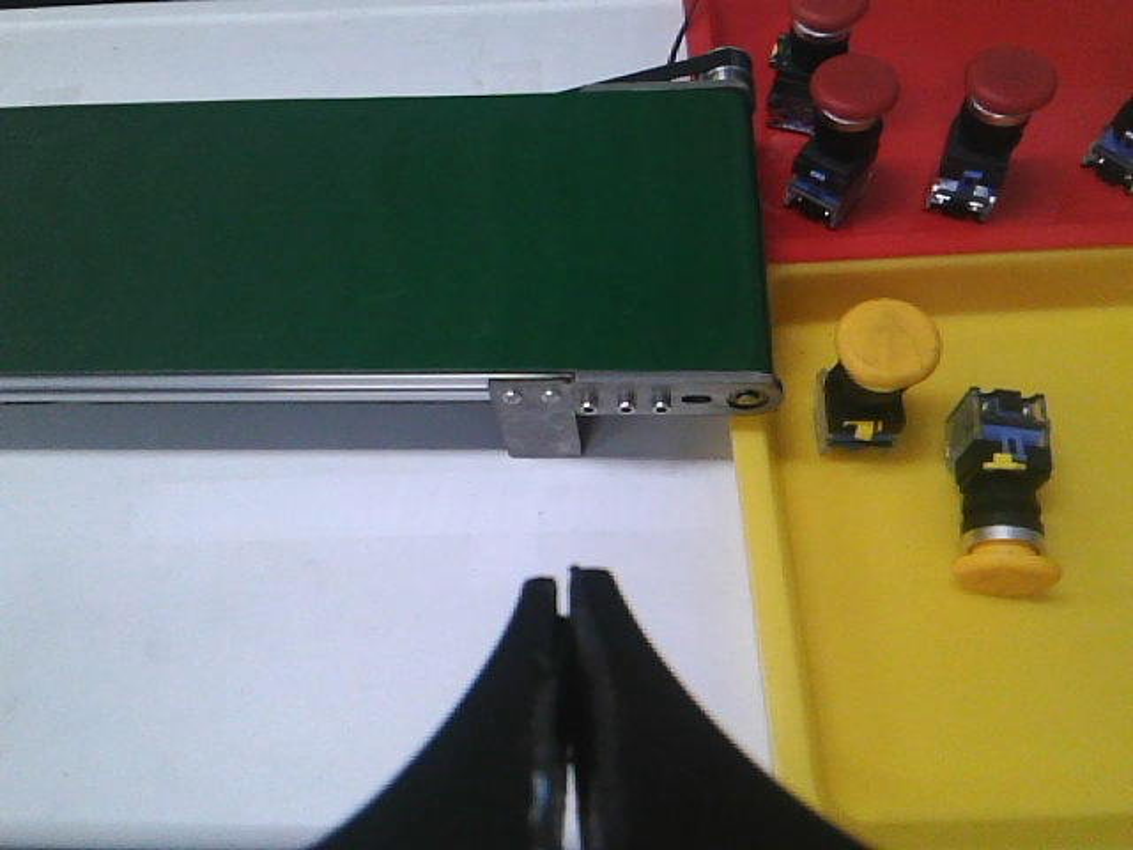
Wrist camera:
how far and which way, in camera directions (left/right, up/down, forward/back), is the yellow tray seen at [946, 716] from the yellow button seen at [887, 344]?
2.5 cm right, then 14.1 cm down, then 0.9 cm forward
Is the gripper opening of 8 cm too narrow to fit around the yellow button seen at [887, 344]?
no
Could you work out how the yellow tray seen at [946, 716] must move to reach the red button seen at [1013, 80], in terms of the camera's left/right, up/down and forward/back?
4.7 cm right, then 25.7 cm up, then 4.3 cm forward
